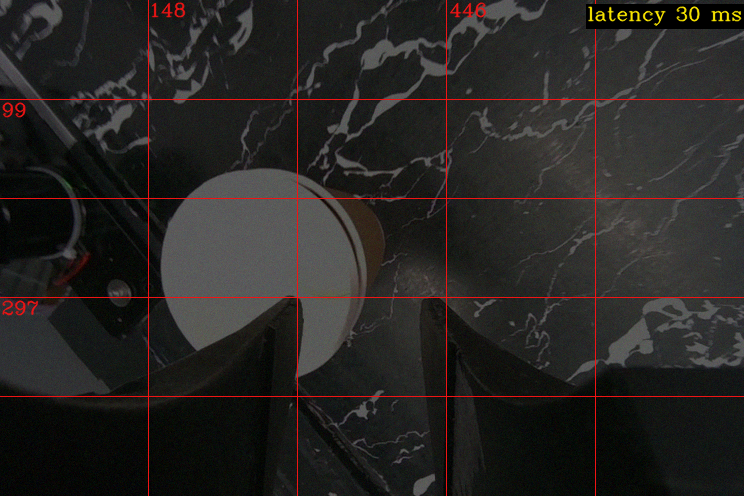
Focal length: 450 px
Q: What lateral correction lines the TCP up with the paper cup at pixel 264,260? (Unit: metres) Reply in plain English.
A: Centering the tool tip on the paper cup at pixel 264,260 calls for a sideways translation of 0.04 meters left.
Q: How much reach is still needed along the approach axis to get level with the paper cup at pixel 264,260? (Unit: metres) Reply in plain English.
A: Measured along the approach axis, the fingertips are short of the paper cup at pixel 264,260 by 0.03 meters.
